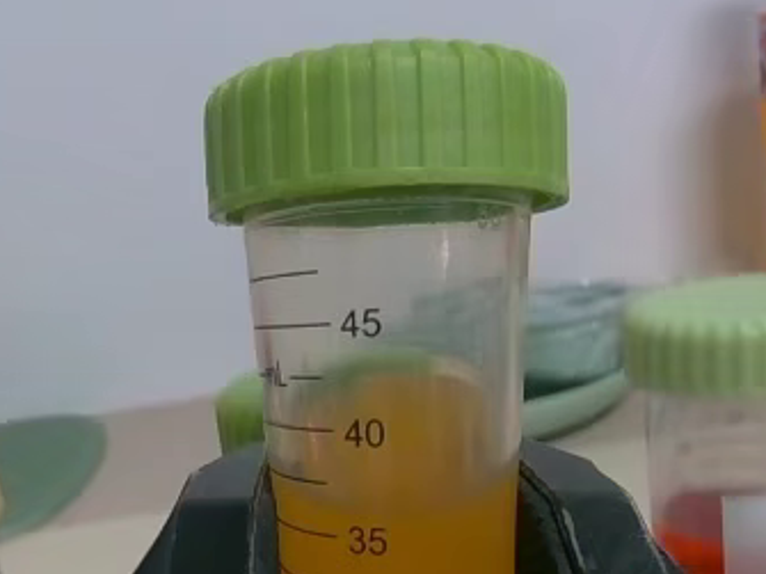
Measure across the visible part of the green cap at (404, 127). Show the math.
Actual size ~ 3.1 cm
Endpoints: (207, 135), (563, 121)
Size in the image = sqrt((563 - 207)**2 + (135 - 121)**2) = 356 px
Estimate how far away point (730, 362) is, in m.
0.138
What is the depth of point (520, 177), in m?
0.076
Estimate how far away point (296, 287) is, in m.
0.082
